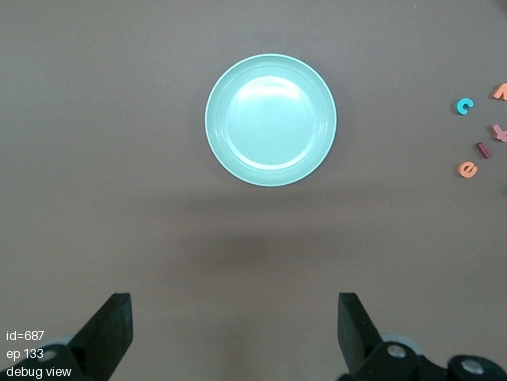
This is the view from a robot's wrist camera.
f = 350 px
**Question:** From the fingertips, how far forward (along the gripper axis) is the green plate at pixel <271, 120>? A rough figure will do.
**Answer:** 39 cm

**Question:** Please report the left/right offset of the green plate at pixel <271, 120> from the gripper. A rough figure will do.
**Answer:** right by 3 cm

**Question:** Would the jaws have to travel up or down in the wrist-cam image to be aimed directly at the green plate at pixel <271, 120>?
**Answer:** up

